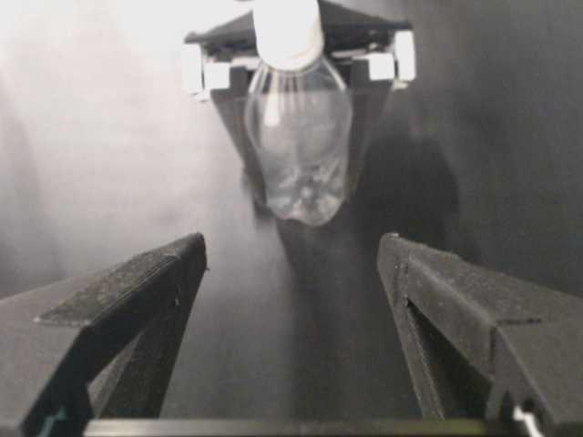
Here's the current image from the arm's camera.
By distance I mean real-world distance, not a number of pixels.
- range the spot at (433, 162) to the spot at (125, 300): 397 millimeters
- measured depth of the spot at (422, 38): 511 millimeters
- the spot at (46, 402) distance from viewpoint: 78 millimeters
- the spot at (433, 162) depth: 466 millimeters
- the spot at (564, 212) depth from viewpoint: 437 millimeters
- the spot at (60, 168) depth from viewpoint: 502 millimeters
